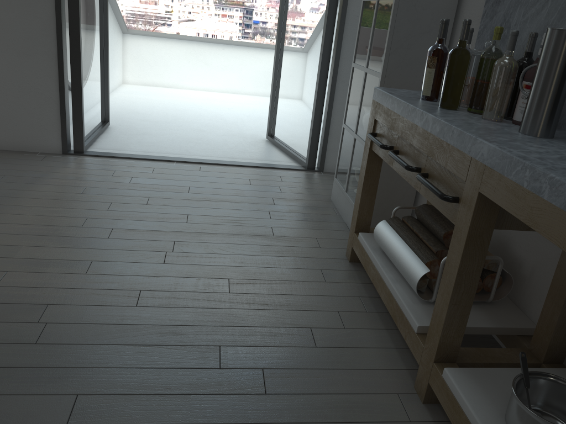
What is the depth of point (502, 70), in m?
1.764
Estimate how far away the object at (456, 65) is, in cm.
196.9
